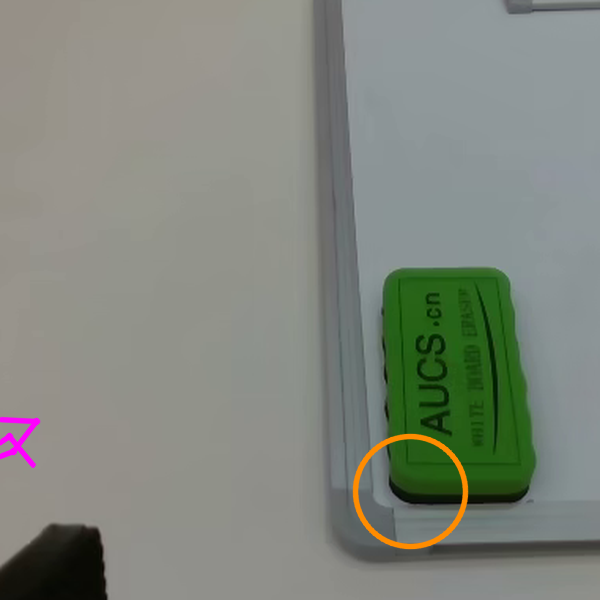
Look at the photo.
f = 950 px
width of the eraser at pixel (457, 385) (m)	0.05
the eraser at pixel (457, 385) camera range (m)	0.37
